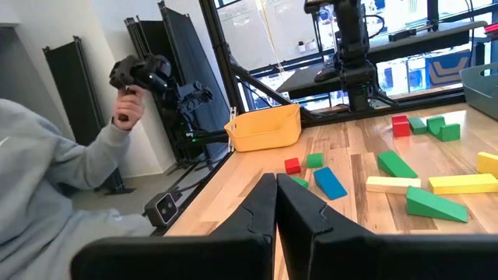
how much do we translate the arm in the plane perpendicular to the gripper's axis to target the green block at column 426, row 204 Answer: 20.3 centimetres to the right, then 13.0 centimetres down
Is the separation between the yellow bar block at column 481, row 183 and the tool tip below 20 centimetres? Answer: No
Would a 7.7 centimetres advance of the TCP along its approach vector fall short of the green block at column 426, row 204? Answer: Yes
